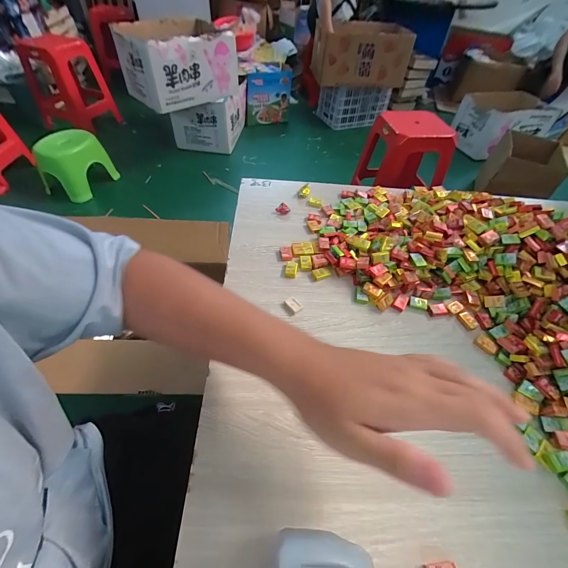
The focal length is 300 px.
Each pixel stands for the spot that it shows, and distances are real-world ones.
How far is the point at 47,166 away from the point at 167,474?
1643 mm

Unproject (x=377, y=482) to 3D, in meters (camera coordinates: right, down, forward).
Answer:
(0.094, 0.200, 0.299)

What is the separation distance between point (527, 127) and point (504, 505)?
2350 mm

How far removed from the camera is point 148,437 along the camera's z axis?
0.56 m

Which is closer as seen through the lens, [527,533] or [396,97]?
[527,533]

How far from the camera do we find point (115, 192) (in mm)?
1759

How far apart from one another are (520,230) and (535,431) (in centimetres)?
28.6

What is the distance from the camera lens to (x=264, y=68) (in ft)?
6.95

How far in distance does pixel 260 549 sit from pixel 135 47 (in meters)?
1.94

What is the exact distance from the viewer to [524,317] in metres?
0.42

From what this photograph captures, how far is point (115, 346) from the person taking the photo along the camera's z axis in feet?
2.35

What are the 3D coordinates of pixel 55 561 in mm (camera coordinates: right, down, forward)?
(-216, 263, 280)

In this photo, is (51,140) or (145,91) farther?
(145,91)

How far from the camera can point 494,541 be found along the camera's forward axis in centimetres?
27.7

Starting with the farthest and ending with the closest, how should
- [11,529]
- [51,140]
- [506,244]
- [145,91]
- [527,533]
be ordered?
[145,91], [51,140], [506,244], [527,533], [11,529]

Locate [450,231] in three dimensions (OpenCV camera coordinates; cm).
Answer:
(27.0, -8.5, 48.0)

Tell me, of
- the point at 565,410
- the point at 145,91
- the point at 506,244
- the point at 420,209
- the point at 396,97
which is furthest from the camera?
the point at 396,97

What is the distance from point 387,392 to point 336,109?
2.29 metres

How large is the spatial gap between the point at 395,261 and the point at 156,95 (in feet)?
5.56

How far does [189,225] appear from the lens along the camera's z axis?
0.92 metres

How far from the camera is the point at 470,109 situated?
1884mm

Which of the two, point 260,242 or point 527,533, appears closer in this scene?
point 527,533

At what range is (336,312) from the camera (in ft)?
1.42
